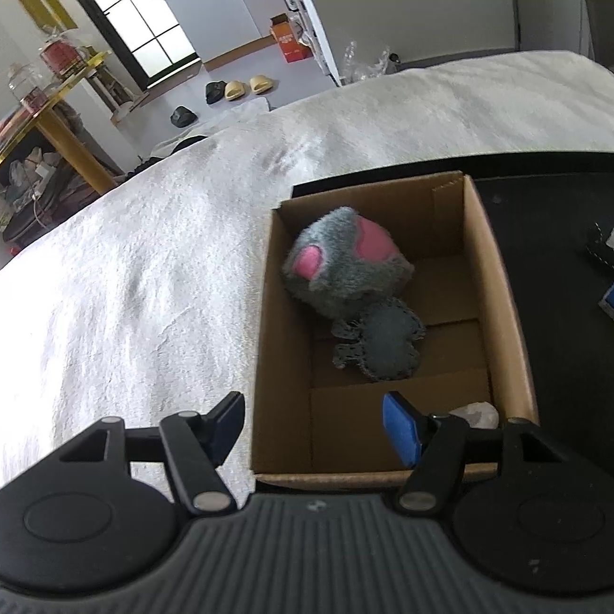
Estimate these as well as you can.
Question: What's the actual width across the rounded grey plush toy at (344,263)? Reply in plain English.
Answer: It measures about 7.6 cm.

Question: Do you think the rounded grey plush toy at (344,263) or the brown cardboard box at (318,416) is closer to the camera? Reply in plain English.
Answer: The closer one is the rounded grey plush toy.

